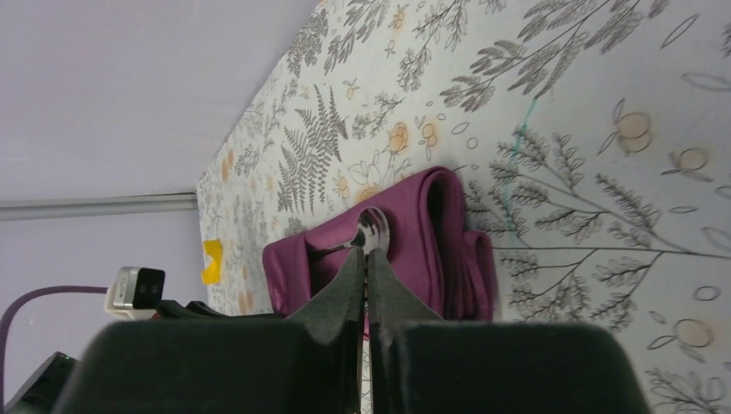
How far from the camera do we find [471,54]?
0.179 metres

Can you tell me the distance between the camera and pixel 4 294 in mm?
612

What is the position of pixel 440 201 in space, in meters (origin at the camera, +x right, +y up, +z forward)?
(0.036, 0.005, 0.186)

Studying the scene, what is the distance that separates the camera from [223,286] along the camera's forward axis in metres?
0.617

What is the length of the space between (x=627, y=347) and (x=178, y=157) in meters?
0.618

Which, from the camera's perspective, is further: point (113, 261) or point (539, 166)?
point (113, 261)

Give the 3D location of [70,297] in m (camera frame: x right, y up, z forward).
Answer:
(-0.533, -0.153, 0.657)

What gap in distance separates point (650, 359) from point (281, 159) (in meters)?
0.331

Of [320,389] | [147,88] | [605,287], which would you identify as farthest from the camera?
[147,88]

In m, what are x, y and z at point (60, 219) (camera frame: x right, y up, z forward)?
(-0.563, -0.015, 0.673)

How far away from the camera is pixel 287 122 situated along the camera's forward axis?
36.4 centimetres

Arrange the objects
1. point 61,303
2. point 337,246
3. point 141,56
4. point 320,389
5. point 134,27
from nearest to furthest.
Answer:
point 320,389 < point 337,246 < point 134,27 < point 141,56 < point 61,303

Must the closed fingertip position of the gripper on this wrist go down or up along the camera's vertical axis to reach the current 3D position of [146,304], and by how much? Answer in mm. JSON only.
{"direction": "down", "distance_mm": 75}

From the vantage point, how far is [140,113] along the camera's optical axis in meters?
0.430

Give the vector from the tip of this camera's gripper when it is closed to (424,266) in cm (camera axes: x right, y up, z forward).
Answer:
(2.8, -0.8, 3.2)

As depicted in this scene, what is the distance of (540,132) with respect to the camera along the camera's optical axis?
0.153 metres

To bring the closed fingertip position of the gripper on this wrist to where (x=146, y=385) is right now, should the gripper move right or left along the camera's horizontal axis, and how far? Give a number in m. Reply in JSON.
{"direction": "left", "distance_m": 0.018}

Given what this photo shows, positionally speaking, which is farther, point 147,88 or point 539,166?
point 147,88

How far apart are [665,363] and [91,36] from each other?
0.416m

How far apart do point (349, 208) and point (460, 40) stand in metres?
0.139

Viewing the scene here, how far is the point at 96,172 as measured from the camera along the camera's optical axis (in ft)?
1.905

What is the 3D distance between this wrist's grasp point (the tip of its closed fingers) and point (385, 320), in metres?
0.071

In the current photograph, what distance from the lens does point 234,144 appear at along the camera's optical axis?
20.33 inches

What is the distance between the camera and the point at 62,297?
651 millimetres

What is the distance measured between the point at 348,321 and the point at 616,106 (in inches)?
4.75

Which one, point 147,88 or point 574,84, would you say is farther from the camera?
point 147,88

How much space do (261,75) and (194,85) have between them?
2.86 inches
